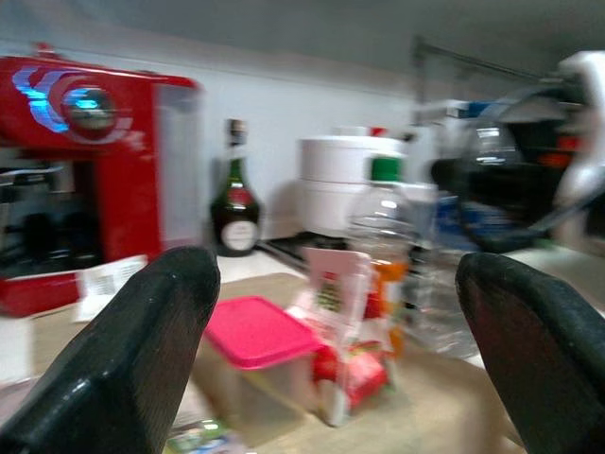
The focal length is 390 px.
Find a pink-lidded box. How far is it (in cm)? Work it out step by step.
Position in the image: (252, 361)
Edges: (215, 412), (298, 321)
Size in the image = √((298 − 215)² + (412 − 321)²) = 123 px
Actual size ≈ 7.9 cm
Distance from the camera = focal length × actual size / size in the image = 390 × 7.9 / 123 = 25.0 cm
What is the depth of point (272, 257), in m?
0.677
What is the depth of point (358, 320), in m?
0.273
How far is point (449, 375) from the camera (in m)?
0.320
